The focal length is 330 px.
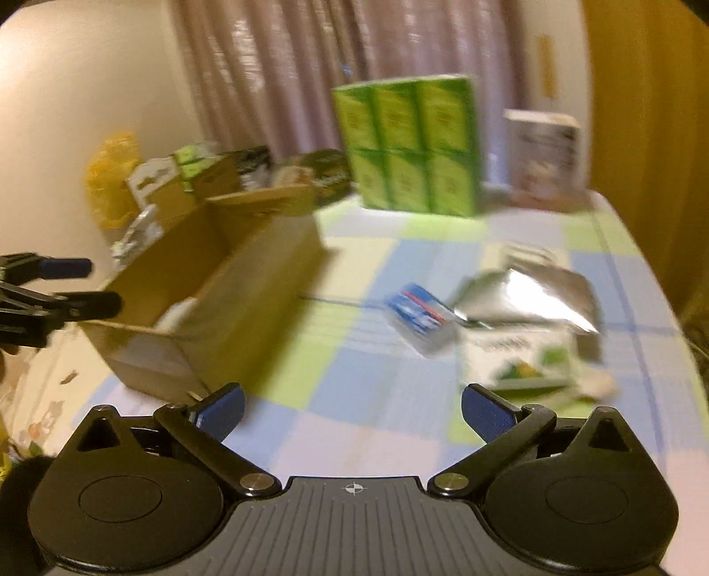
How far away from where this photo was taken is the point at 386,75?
1.192 m

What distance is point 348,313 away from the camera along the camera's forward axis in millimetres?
396

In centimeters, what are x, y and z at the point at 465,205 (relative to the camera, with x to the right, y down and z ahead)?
(19.1, -16.8, 51.8)

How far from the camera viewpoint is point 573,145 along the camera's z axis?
0.413 m

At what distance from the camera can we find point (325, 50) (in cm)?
112.9

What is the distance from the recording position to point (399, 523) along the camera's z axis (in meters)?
0.046

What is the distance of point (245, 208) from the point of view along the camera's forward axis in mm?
489

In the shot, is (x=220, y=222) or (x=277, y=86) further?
(x=277, y=86)

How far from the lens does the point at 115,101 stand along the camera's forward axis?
1069 millimetres

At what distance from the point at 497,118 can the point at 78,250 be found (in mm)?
1925

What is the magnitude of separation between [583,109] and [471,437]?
70.8cm

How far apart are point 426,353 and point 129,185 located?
4.465 feet

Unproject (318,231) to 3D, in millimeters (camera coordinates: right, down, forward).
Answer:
(-50, -109, 481)

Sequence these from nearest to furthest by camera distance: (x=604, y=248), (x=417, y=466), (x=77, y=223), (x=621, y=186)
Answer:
1. (x=417, y=466)
2. (x=604, y=248)
3. (x=621, y=186)
4. (x=77, y=223)

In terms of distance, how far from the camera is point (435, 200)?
540 millimetres

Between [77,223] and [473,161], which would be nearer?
[473,161]

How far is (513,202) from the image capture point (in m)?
0.530

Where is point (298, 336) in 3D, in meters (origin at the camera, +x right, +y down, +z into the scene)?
(-0.063, 0.035, 0.381)

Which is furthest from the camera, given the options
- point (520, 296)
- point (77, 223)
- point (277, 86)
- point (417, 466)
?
point (277, 86)

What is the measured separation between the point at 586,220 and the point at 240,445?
24.29 inches

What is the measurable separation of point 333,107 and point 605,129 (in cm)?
116.3

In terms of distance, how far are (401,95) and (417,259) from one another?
263mm

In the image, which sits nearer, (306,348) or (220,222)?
(306,348)
